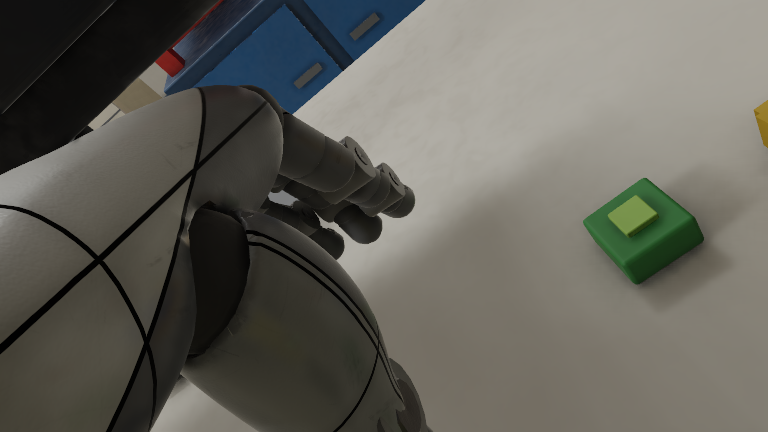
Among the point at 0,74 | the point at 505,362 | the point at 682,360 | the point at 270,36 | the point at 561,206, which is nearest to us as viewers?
the point at 682,360

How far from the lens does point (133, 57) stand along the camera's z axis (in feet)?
1.623

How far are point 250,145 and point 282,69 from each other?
2.038 metres

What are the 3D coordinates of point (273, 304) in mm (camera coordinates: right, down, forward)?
(-17, 14, 85)

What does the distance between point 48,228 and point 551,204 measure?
40.0 cm

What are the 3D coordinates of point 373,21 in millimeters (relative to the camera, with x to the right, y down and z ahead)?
(-39, -718, 2010)

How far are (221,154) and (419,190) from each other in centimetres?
44.6

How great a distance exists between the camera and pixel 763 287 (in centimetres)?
29.8

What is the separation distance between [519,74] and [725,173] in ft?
0.811

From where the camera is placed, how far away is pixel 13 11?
0.427m

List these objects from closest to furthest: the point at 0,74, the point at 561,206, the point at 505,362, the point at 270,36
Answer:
the point at 505,362, the point at 561,206, the point at 0,74, the point at 270,36

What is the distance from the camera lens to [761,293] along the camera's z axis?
0.297m

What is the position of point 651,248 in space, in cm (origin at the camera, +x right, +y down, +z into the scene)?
(16.0, 1.9, 32.5)

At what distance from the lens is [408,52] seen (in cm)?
73.9

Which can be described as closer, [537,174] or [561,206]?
[561,206]

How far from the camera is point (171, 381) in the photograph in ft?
0.236

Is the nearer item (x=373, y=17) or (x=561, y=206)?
(x=561, y=206)

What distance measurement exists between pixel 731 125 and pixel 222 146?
0.382 metres

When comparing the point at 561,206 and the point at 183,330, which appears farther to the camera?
the point at 561,206

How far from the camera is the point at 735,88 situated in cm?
38.6

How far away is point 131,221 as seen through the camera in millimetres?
72

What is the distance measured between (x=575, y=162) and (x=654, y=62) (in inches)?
4.31

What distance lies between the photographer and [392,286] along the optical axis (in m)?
0.481
